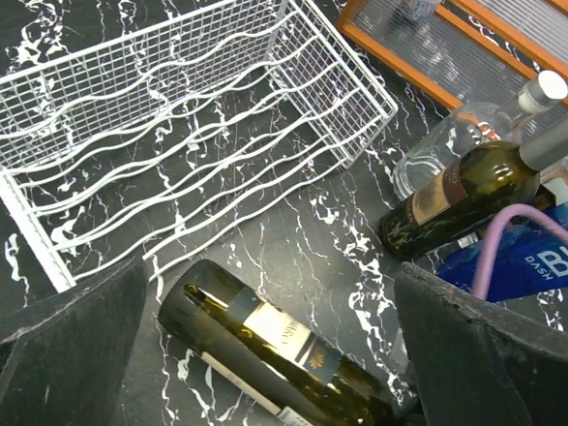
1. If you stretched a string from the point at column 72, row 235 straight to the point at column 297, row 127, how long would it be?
Approximately 12.6 inches
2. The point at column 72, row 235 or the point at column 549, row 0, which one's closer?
The point at column 72, row 235
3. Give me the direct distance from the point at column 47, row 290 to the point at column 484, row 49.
Approximately 30.5 inches
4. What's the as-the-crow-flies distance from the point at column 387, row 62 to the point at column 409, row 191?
Approximately 8.8 inches
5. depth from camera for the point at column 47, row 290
Approximately 17.1 inches
